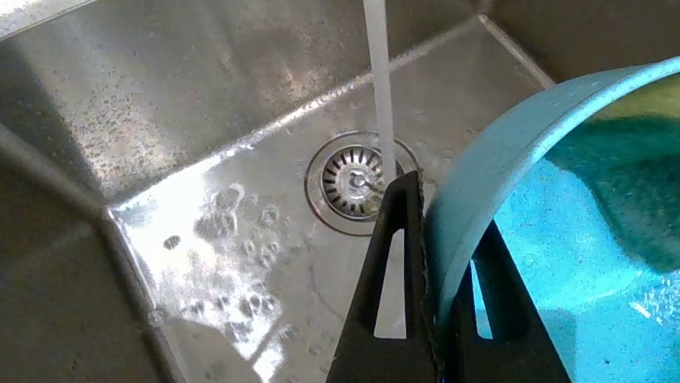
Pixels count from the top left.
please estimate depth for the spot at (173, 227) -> Approximately 48.9 centimetres.
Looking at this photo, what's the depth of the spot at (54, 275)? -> Approximately 35.7 centimetres.
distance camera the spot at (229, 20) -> Approximately 40.6 centimetres.
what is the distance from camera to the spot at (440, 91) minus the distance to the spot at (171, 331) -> Approximately 8.3 centimetres.
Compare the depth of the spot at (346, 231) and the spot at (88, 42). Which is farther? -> The spot at (346, 231).
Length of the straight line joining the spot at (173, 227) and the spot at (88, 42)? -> Approximately 19.0 centimetres.
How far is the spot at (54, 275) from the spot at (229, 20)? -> Approximately 23.0 centimetres.
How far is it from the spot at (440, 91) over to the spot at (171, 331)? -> Approximately 35.9 centimetres.
